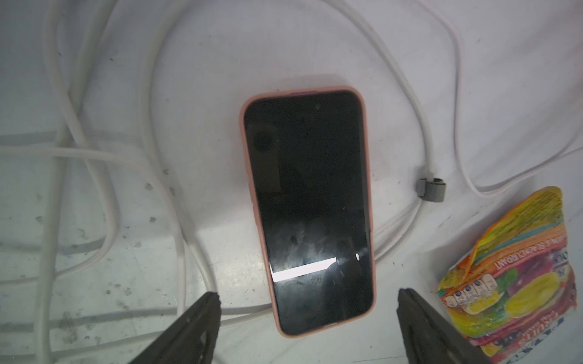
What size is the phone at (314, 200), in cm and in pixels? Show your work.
Real size ≈ 15.2 cm
Endpoints: (298, 90), (333, 325)
Size in pixels = sqrt((333 - 298)^2 + (325 - 90)^2) = 238 px
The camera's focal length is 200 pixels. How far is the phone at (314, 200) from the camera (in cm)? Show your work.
Distance = focal length * real size / size in pixels = 200 * 15.2 / 238 = 12.8 cm
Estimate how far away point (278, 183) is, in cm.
12.0
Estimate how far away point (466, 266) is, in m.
0.170
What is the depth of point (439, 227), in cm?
17.0
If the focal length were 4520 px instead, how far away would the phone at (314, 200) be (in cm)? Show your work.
Distance = focal length * real size / size in pixels = 4520 * 15.2 / 238 = 288.7 cm
